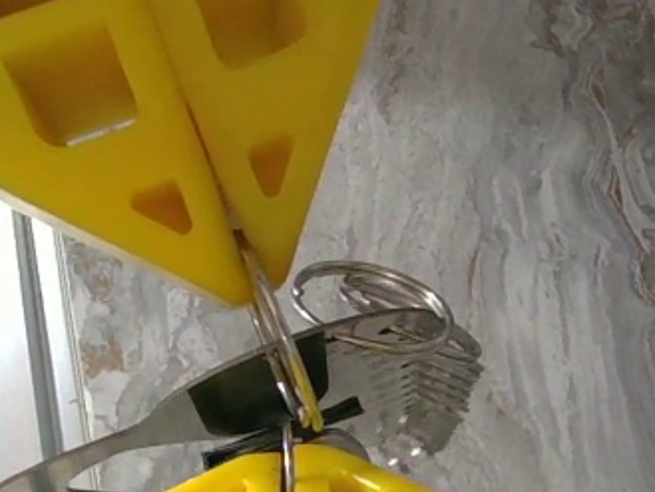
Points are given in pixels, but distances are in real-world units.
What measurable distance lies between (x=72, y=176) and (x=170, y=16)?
0.73 inches

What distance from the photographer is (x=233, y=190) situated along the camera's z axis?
8.0cm

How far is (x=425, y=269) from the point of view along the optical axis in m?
0.358

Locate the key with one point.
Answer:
[235,405]

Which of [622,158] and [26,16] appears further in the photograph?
[622,158]

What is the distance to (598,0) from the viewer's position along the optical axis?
0.413 metres

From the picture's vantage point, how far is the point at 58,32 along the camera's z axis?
72 mm

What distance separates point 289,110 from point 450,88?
12.79 inches

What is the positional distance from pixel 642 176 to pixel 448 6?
0.130 m

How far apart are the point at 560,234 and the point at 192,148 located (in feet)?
1.027

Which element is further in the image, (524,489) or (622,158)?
(622,158)

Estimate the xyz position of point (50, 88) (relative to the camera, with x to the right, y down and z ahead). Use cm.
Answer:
(-2.9, -1.6, 7.8)

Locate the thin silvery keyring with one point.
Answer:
[275,329]

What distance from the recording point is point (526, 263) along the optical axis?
36.1 centimetres

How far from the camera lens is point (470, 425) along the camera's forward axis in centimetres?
33.5

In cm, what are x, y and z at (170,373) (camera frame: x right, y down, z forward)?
(-6.8, 5.5, 33.7)

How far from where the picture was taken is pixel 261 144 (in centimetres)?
8.0

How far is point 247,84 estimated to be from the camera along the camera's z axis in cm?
7.8

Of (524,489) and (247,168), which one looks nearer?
(247,168)
